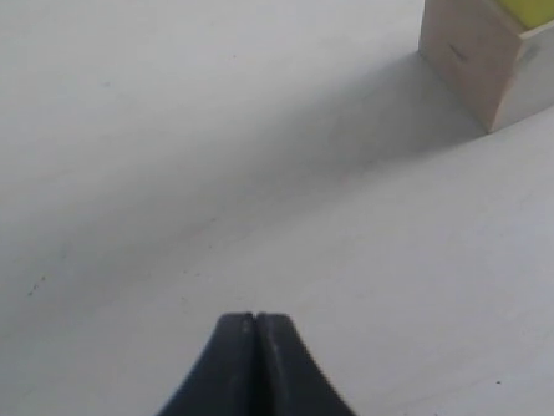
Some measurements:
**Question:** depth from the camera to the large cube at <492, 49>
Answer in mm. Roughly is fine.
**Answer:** 330 mm.

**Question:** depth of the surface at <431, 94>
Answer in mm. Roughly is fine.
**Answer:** 390 mm.

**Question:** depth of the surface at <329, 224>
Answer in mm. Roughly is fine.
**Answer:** 352 mm.

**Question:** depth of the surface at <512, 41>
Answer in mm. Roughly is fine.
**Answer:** 312 mm.

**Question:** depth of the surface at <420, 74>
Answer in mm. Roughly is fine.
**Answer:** 399 mm.

